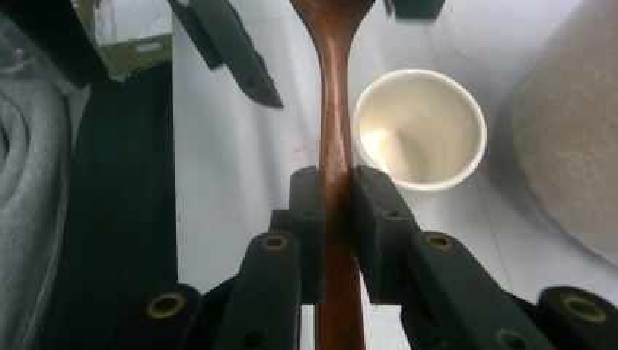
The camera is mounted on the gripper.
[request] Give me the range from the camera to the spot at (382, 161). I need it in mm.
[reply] The camera is 209 mm from the spot at (382, 161).
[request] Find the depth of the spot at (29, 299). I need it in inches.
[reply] Approximately 9.6 in.
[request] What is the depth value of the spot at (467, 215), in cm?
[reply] The camera is 20.3 cm from the spot at (467, 215).
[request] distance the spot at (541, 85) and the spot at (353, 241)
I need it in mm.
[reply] About 155 mm apart.
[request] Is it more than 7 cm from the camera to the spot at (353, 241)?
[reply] yep
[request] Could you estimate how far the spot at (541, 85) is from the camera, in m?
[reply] Close to 0.171 m.
